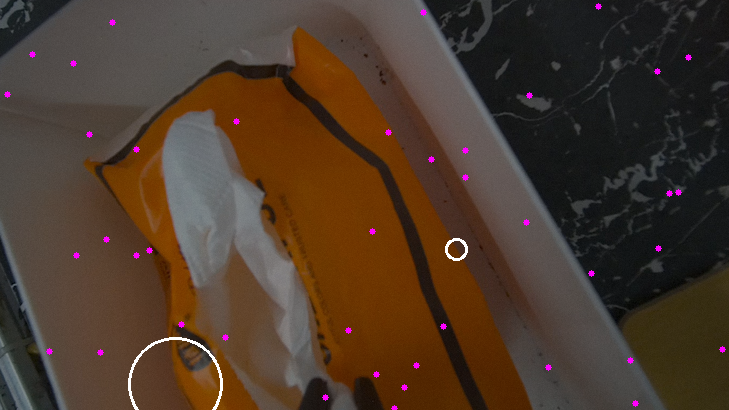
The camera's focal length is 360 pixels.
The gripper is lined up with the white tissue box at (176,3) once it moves 6 centimeters left and 9 centimeters up.
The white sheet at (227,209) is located 5 centimeters from the end effector's fingertips.
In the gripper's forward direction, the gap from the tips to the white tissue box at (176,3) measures 8 centimeters.
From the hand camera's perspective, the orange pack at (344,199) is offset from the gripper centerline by 4 centimeters up.
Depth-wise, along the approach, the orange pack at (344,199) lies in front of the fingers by 3 centimeters.
